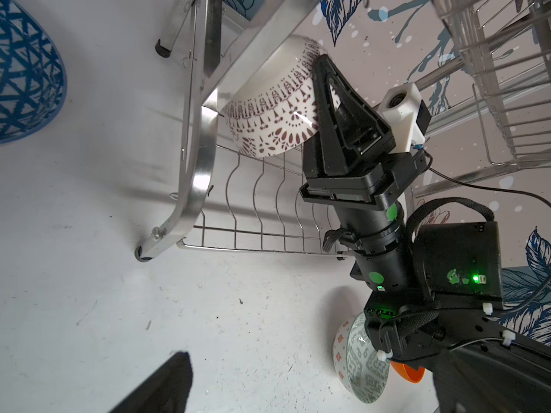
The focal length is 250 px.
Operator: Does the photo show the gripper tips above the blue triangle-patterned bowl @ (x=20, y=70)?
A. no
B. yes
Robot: A
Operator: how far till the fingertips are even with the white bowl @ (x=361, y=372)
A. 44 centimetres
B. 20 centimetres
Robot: B
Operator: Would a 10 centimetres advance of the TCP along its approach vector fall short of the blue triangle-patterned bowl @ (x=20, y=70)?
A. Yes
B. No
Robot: A
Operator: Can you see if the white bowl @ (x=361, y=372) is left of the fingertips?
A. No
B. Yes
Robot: A
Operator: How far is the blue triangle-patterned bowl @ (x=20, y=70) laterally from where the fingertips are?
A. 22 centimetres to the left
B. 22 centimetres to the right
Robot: A
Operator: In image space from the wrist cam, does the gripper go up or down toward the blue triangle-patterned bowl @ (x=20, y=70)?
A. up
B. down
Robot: A
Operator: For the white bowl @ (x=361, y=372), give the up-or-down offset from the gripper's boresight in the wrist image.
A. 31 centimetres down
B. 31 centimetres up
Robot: A
